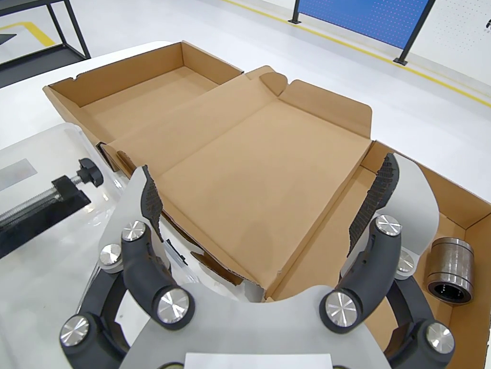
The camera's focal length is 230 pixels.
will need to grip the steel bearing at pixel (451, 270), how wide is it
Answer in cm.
About 5.6 cm, judging by the image.

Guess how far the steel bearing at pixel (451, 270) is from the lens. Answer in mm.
The steel bearing at pixel (451, 270) sits about 272 mm away.

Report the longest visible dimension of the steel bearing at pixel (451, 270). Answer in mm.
Maybe 83 mm.

